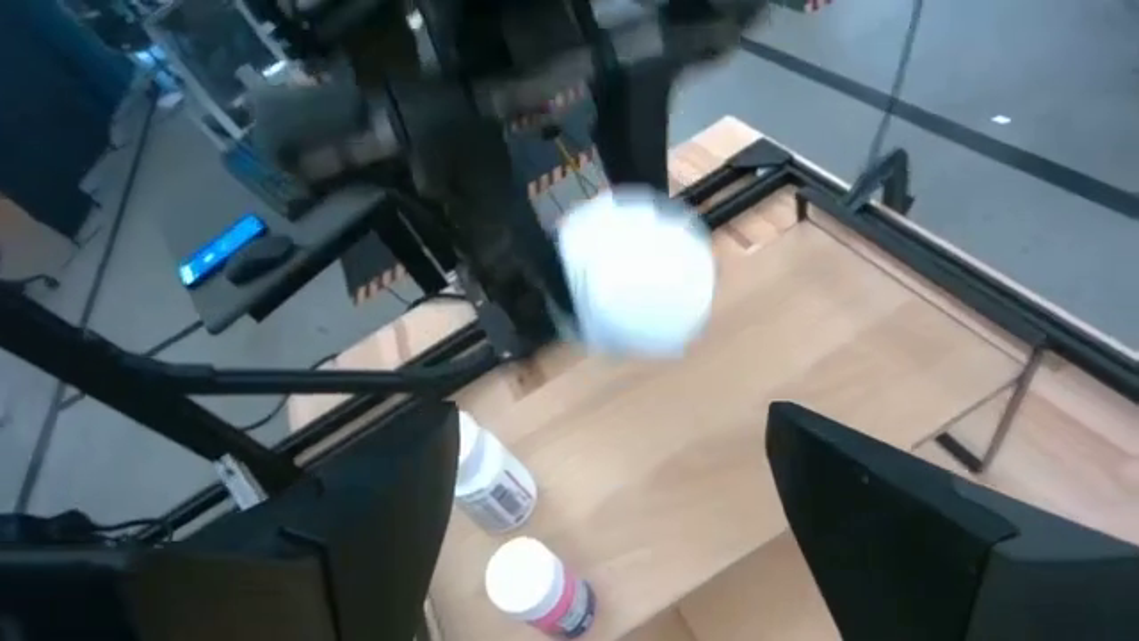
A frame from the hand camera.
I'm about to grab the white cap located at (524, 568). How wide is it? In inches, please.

1.7 inches.

